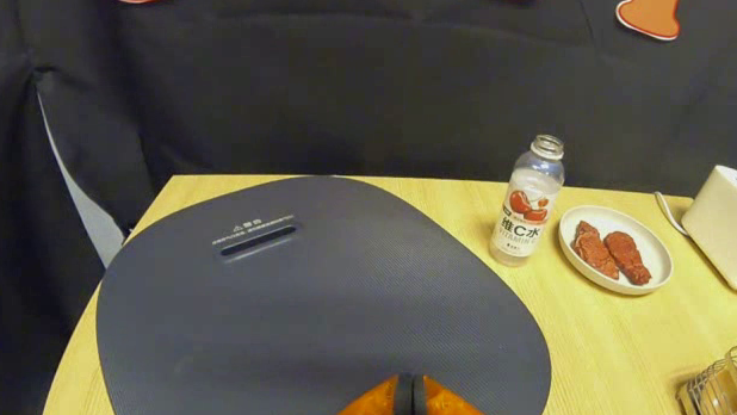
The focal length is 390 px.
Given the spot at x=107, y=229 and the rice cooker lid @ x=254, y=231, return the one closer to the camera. rice cooker lid @ x=254, y=231
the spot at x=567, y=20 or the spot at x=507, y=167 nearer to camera spot at x=567, y=20
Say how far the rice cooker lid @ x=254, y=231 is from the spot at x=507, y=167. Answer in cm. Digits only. 55.4
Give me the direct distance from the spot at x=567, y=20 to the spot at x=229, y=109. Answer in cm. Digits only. 57.3
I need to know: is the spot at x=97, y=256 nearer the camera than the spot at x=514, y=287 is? No.
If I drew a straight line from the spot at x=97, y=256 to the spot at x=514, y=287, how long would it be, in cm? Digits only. 99.7
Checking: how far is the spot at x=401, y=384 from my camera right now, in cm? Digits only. 13.0
